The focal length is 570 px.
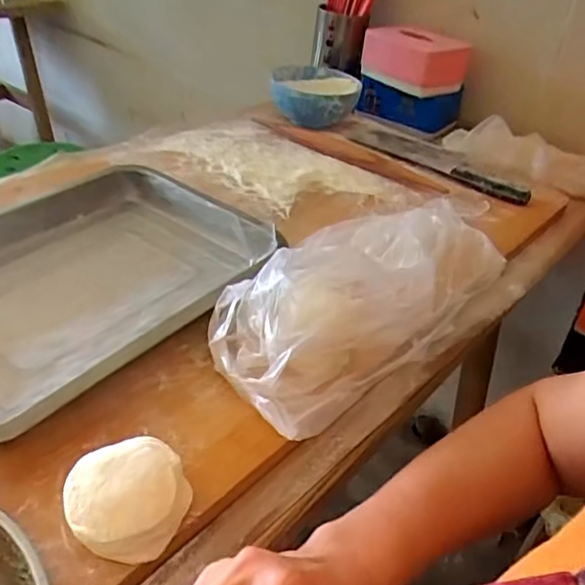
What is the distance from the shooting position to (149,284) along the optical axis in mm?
554

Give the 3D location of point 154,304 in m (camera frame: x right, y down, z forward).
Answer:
(-0.129, 0.012, 0.531)

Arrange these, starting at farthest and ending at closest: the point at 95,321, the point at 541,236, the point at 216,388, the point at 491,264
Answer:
the point at 541,236
the point at 491,264
the point at 95,321
the point at 216,388

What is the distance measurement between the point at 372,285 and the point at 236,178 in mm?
329

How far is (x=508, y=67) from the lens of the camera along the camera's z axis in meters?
0.820

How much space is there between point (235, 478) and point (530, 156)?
0.653 m

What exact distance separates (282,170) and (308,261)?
32.9 cm

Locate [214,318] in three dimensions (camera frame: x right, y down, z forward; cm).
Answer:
(-6.6, 2.2, 48.6)

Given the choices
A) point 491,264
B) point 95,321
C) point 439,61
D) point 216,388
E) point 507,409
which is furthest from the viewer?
point 439,61

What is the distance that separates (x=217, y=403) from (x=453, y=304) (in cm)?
25.1

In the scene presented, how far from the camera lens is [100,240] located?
0.601m

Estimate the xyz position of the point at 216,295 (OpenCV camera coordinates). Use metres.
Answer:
(-0.065, 0.002, 0.488)

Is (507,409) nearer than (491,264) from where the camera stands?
Yes

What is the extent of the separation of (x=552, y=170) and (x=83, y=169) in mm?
618

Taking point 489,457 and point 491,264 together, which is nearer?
point 489,457

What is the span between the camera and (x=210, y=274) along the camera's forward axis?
57.0 centimetres

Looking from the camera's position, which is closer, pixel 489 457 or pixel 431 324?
pixel 489 457

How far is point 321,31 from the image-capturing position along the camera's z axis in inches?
39.01

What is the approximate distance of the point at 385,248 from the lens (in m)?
0.555

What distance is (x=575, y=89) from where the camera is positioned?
911 millimetres

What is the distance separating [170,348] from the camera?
48.4cm

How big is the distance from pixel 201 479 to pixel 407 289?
0.238 metres

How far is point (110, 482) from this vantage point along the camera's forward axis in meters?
0.331
